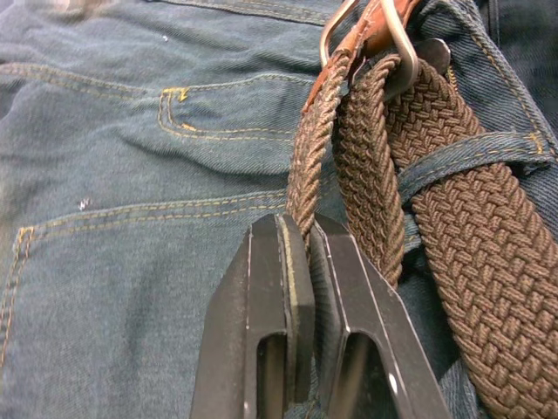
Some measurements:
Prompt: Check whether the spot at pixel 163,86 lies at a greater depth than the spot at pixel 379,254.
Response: Yes.

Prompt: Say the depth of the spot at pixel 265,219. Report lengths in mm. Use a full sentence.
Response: The spot at pixel 265,219 sits 83 millimeters from the camera.

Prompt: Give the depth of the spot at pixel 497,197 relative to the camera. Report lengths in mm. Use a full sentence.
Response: The camera's distance to the spot at pixel 497,197 comes out to 101 millimeters.

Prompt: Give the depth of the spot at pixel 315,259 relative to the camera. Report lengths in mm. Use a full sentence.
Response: The spot at pixel 315,259 has a depth from the camera of 76 millimeters.

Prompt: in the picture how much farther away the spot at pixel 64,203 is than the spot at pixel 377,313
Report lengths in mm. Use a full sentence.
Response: The extra depth of the spot at pixel 64,203 over the spot at pixel 377,313 is 126 millimeters.

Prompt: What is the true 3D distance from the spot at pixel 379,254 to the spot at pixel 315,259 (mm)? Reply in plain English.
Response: Straight-line distance, the spot at pixel 379,254 to the spot at pixel 315,259: 28 millimeters.

